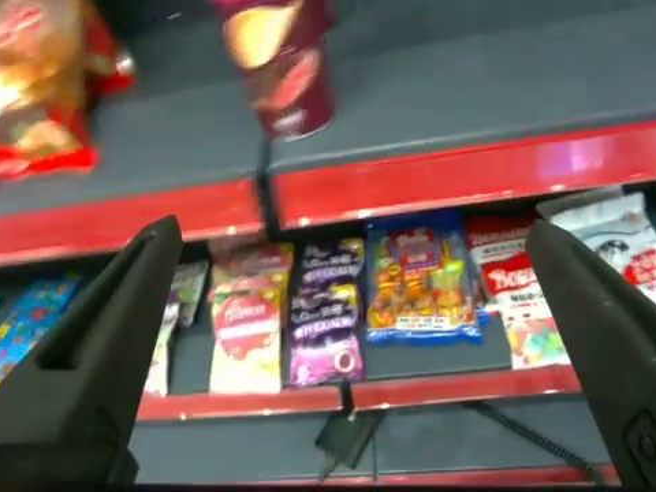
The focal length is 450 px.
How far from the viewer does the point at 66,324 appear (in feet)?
0.276

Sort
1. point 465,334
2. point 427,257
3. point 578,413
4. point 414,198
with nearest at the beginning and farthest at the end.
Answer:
1. point 414,198
2. point 465,334
3. point 427,257
4. point 578,413

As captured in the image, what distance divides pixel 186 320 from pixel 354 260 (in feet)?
1.005

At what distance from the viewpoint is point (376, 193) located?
1.042 feet

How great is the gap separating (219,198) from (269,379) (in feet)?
1.356

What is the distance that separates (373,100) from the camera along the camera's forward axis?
36.0 cm

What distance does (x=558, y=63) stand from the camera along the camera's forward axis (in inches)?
13.68

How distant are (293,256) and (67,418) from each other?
728mm

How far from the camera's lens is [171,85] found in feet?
1.467

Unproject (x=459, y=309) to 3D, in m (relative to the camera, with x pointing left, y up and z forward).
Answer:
(-0.196, -0.094, 0.656)

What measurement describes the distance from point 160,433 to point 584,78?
108.9 cm

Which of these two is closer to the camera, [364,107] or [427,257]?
[364,107]

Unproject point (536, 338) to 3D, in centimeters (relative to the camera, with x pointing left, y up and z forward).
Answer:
(-29.5, -13.1, 62.7)

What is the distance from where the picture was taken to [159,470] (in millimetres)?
1020

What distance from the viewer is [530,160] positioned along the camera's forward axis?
0.985 ft

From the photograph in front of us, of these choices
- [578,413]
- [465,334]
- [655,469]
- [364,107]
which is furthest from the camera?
[578,413]

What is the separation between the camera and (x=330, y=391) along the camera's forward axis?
65.3cm

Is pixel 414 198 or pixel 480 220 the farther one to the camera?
pixel 480 220

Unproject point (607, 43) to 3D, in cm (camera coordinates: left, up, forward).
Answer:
(-22.1, 16.1, 35.4)

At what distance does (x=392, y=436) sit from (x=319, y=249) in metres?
0.484

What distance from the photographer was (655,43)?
1.122 ft

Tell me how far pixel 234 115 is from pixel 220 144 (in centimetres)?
4.0

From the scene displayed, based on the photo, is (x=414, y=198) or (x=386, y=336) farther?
(x=386, y=336)
